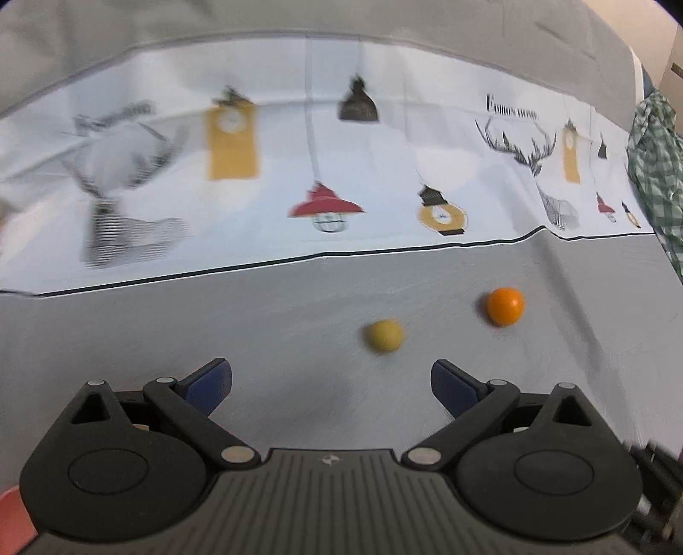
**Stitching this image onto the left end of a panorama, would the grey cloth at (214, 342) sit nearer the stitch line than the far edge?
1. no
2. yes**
1

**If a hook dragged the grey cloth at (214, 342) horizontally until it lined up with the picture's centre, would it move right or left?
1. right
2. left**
1

